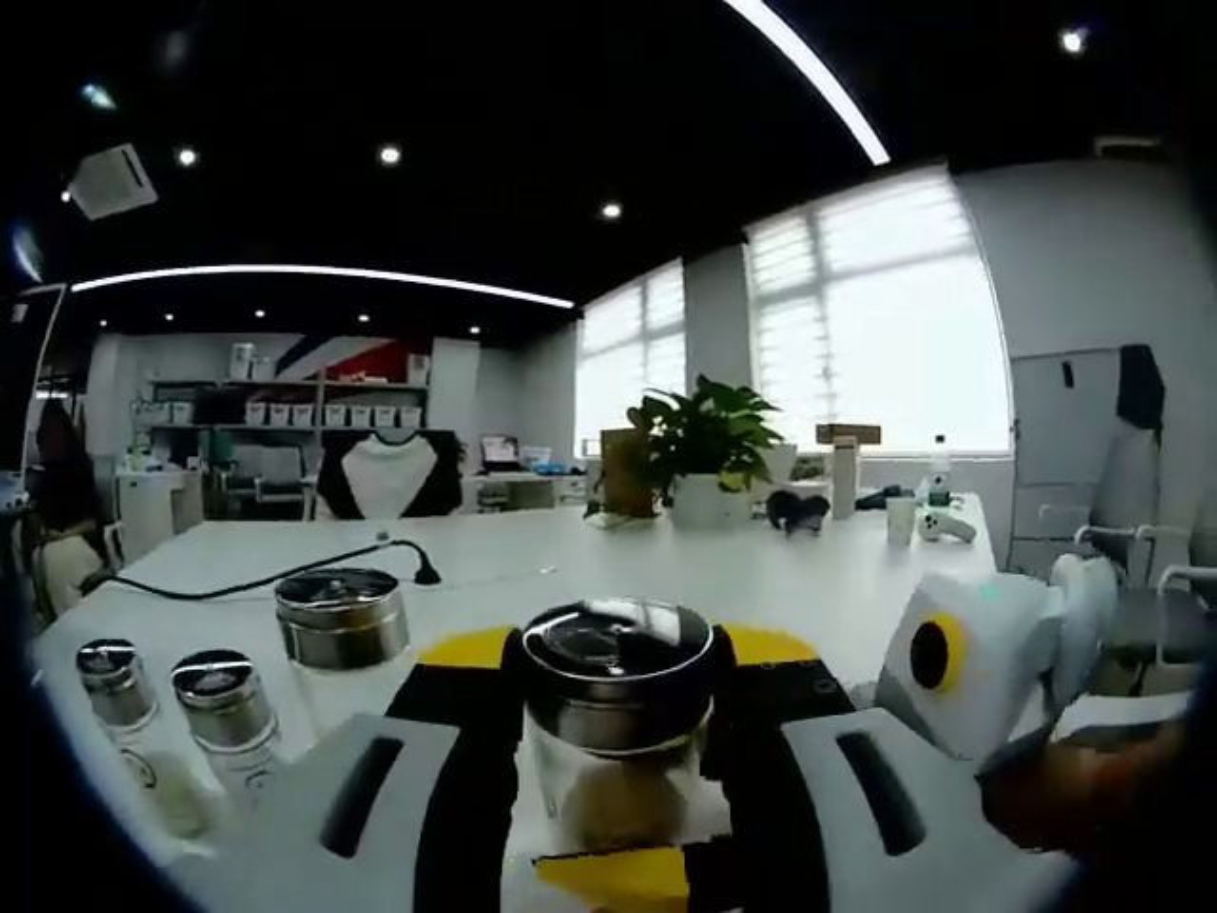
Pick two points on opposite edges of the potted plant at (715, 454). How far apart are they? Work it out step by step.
True size ≈ 33.1 cm
Endpoints: (694, 391), (738, 520)
Size in the image = √((738 − 694)² + (520 − 391)²) = 136 px
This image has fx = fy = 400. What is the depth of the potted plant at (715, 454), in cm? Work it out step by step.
Depth = focal length × true size / size in the image = 400 × 33.1 / 136 = 97.4 cm
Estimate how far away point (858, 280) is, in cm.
200.1
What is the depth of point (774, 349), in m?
2.55
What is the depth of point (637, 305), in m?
3.74
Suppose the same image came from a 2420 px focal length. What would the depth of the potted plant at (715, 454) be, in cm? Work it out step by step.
Depth = focal length × true size / size in the image = 2420 × 33.1 / 136 = 589.0 cm
